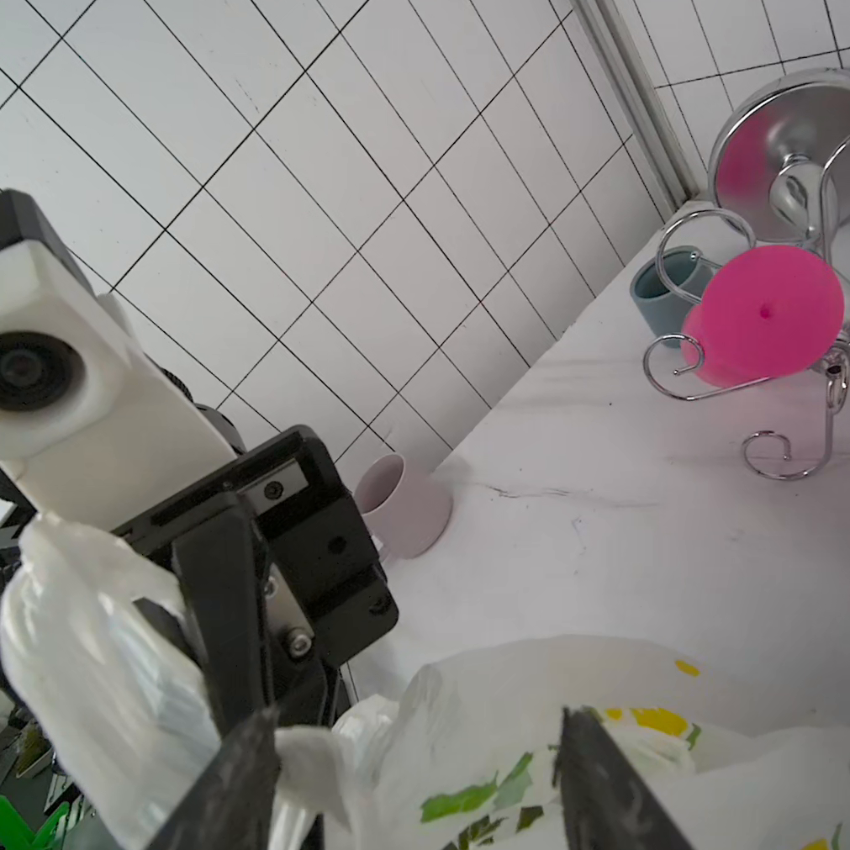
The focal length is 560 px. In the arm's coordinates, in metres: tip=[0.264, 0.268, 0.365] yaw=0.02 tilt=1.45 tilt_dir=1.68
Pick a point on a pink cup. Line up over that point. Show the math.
Pink cup: pixel (765, 314)
Spot straight below the gripper: below the image
Error right in the image ≈ 0.143 m
Error up in the image ≈ 0.280 m
Image right, in the arm's axes = (cos(yaw), sin(yaw)) = (cos(0.02), sin(0.02)) = (1.000, 0.020)
Image up, in the arm's axes = (-sin(yaw), cos(yaw)) = (-0.020, 1.000)
Move = error right × image right + error up × image up = 0.143 × (1.000, 0.020) + 0.280 × (-0.020, 1.000) = (0.137, 0.283) m
New position = tip + move = (0.264, 0.268) + (0.137, 0.283) = (0.401, 0.551) m
Length of the move = √(0.137² + 0.283²) = 0.314 m
Already lined up (within 0.02 m)? 0.314 ≥ 0.02, so no
